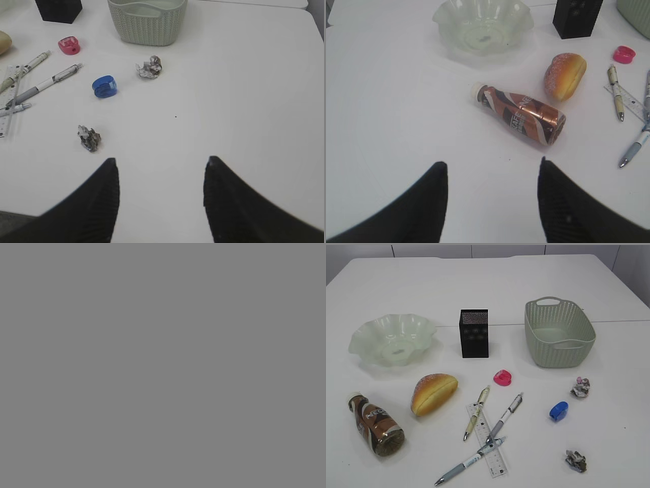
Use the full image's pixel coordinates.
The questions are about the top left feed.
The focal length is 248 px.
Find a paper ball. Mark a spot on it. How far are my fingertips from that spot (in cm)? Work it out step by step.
Where the fingertips would meet: pixel (160, 164), depth ≈ 12.1 cm
Paper ball: pixel (89, 138), depth ≈ 36.9 cm
Forward = object depth - fingertip depth = 36.9 - 12.1 = 24.8 cm
Right of the fingertips ≈ -10.7 cm
Down from the fingertips ≈ 1.4 cm
Distance = √(forward² + right² + down²) = √(24.8² + (-10.7)² + 1.4²) = 27.0 cm
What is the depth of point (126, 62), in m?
0.50
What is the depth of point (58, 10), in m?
0.56
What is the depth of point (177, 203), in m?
0.33
